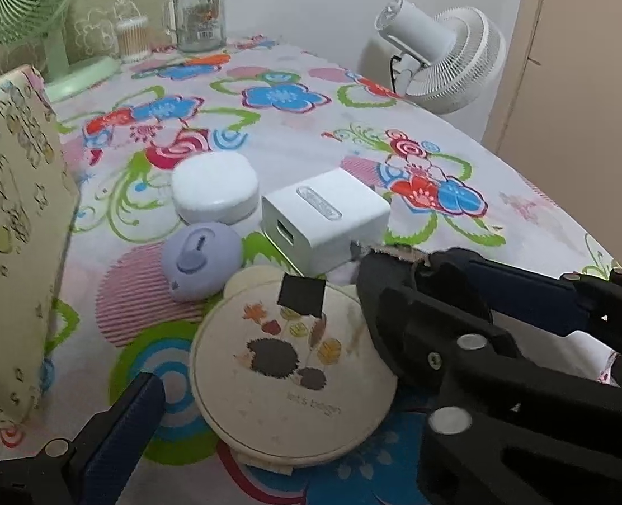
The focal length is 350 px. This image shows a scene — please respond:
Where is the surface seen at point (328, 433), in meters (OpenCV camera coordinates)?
(0.006, 0.056, 0.097)

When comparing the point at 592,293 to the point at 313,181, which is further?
the point at 313,181

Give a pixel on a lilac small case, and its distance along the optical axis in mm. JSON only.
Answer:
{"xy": [200, 259], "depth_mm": 139}

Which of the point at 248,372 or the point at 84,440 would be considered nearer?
the point at 84,440

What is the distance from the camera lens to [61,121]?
0.28 meters

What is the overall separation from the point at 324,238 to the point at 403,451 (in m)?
0.09

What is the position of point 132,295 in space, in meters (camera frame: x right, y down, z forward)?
(-0.080, 0.018, 0.138)

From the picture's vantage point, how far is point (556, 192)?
36.78 inches

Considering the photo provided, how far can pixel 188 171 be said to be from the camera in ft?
0.58

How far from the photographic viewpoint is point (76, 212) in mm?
178

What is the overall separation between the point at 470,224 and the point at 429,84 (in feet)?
1.93

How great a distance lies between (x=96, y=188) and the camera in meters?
0.19

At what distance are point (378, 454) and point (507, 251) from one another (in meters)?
0.13

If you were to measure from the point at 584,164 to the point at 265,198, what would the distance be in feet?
3.66

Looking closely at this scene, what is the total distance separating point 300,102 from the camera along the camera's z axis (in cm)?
29.1

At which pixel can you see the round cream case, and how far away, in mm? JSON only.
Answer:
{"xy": [292, 374], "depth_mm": 110}

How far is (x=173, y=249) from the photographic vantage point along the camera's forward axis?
0.475 feet

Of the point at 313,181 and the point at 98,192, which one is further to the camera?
the point at 98,192

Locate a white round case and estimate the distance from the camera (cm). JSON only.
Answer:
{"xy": [215, 189], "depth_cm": 16.7}

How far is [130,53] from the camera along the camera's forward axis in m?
0.44
